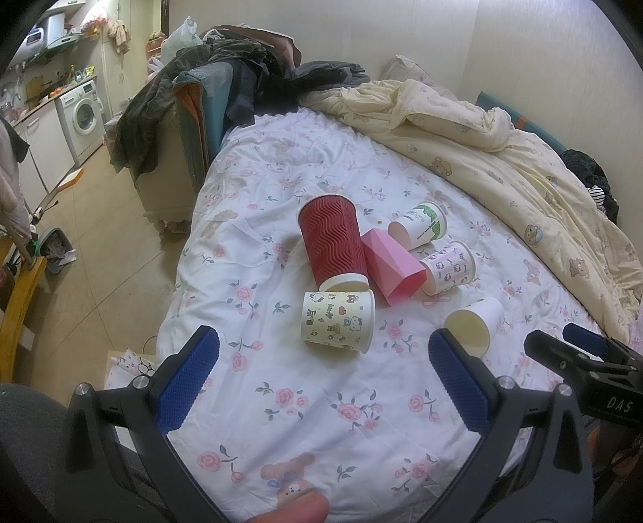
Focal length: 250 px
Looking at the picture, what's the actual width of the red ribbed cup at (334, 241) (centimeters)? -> roughly 7.0cm
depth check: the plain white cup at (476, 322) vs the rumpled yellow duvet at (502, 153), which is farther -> That's the rumpled yellow duvet.
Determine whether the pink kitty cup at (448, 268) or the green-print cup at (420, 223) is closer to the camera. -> Going with the pink kitty cup.
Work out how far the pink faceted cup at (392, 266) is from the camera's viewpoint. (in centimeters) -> It's 29.1cm away.
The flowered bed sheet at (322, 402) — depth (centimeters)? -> Estimated at 21.7cm.
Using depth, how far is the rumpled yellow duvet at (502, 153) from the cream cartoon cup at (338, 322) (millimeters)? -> About 817mm apart.
